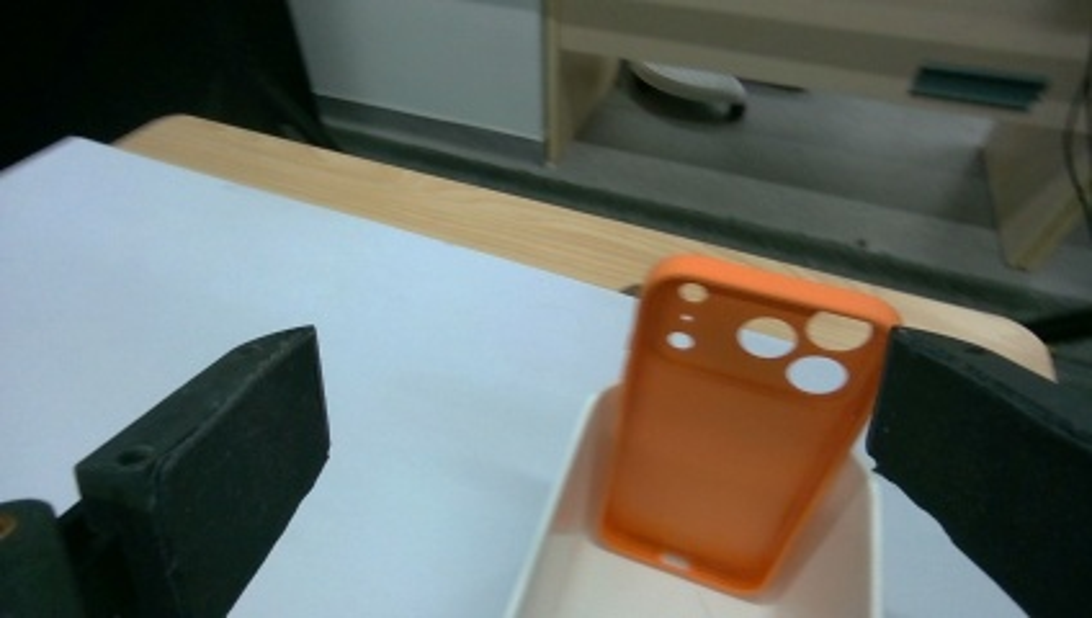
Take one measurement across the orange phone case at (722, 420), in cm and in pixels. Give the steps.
True size ≈ 7.4 cm
Endpoints: (622, 391), (844, 457)
Size in the image = √((844 - 622)² + (457 - 391)²) = 232 px
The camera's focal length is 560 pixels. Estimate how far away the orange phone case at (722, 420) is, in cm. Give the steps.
Distance = focal length × true size / size in the image = 560 × 7.4 / 232 = 17.9 cm
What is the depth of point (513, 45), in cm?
139.4
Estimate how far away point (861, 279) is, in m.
1.27
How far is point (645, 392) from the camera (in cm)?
19.5
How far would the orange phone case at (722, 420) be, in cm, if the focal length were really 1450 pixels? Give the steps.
Distance = focal length × true size / size in the image = 1450 × 7.4 / 232 = 46.2 cm
